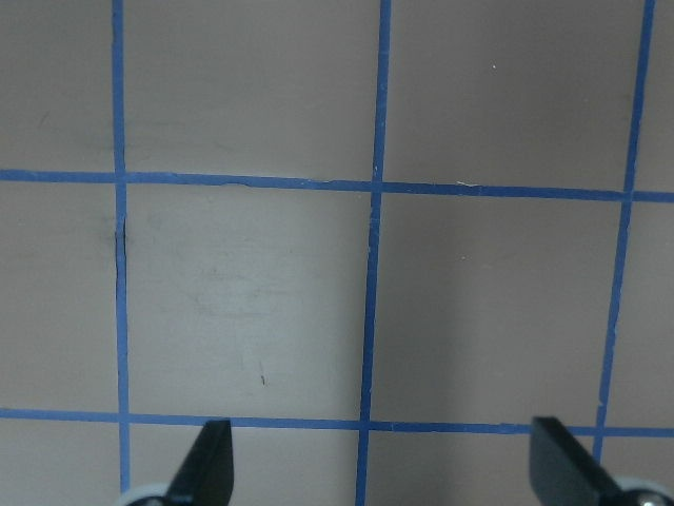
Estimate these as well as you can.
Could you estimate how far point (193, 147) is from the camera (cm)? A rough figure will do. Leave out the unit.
45
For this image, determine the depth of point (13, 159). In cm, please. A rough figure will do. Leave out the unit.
45
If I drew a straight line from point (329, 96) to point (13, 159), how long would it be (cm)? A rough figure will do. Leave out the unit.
30
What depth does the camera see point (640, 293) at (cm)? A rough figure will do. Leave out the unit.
48
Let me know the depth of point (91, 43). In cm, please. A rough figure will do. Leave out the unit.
44
